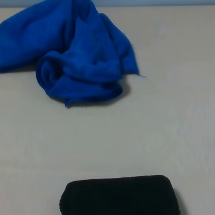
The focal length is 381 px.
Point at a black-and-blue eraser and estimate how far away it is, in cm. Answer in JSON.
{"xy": [120, 205], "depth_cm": 39.1}
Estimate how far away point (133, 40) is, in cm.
60.4
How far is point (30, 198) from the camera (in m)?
0.422
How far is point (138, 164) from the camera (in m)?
0.453
